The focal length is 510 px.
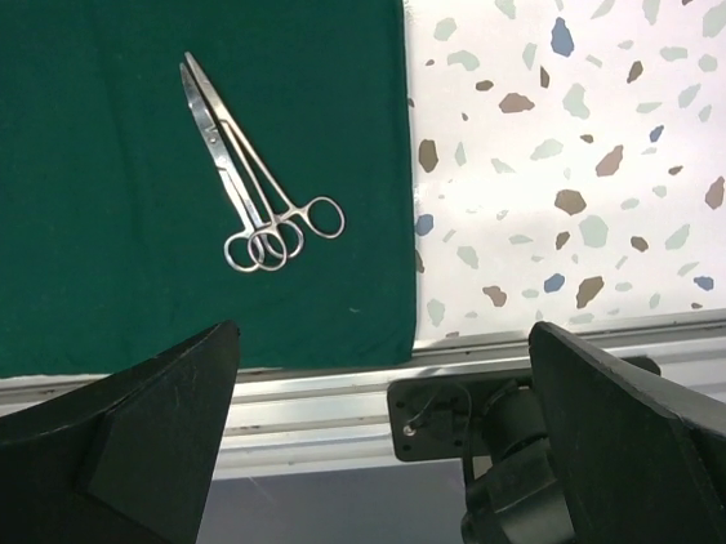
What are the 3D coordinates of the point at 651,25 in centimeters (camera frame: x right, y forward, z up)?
(16.8, 28.4, 14.4)

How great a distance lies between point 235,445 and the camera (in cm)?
40.8

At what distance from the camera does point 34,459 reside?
6.6 centimetres

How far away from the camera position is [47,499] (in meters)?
0.07

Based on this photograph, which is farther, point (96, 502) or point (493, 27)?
point (493, 27)

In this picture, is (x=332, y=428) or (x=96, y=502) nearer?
(x=96, y=502)

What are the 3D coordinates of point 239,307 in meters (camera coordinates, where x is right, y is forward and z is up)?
(-0.087, 0.363, -0.025)

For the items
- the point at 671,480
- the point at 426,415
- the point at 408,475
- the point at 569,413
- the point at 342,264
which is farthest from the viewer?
the point at 408,475

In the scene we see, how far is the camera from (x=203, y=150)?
0.33 meters

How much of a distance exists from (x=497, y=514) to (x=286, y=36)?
291mm

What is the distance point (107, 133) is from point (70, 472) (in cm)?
30.2

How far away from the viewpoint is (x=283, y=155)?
324 mm

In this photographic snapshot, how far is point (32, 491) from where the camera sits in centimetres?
6.6

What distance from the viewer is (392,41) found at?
0.29m

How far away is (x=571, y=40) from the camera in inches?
11.43

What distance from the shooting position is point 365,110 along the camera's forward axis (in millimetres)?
310

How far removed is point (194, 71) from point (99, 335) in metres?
0.20

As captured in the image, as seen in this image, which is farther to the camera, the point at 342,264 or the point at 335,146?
the point at 342,264

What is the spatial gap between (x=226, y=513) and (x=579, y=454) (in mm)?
399

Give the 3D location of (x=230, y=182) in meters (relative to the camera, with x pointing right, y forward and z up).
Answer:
(-0.085, 0.331, 0.058)

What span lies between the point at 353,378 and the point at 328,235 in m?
0.11

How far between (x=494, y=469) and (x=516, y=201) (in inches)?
6.52

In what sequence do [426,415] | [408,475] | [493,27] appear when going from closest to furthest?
[493,27] < [426,415] < [408,475]
